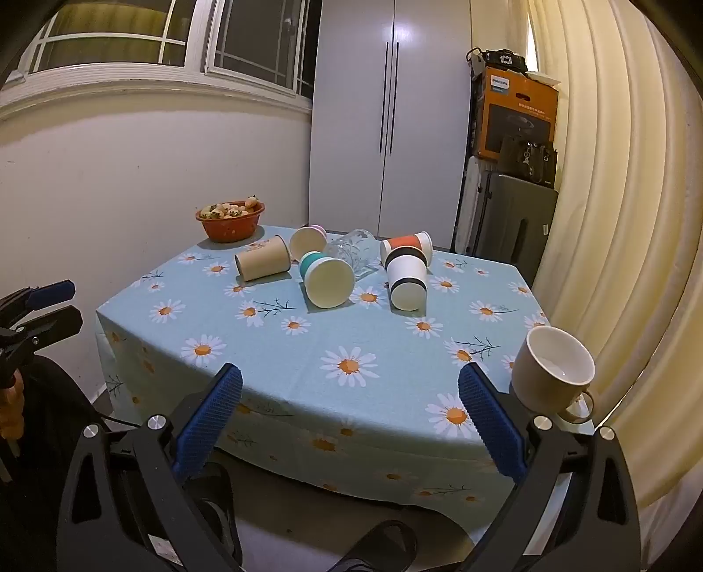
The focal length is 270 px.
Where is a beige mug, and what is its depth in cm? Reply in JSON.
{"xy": [545, 388], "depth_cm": 20.7}
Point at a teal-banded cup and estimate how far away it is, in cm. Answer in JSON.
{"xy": [328, 279], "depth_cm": 38.5}
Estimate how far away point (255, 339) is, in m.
0.331
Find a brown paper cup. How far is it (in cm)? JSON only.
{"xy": [272, 259], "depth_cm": 45.1}
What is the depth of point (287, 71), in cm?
118.0
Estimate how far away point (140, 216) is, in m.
0.631
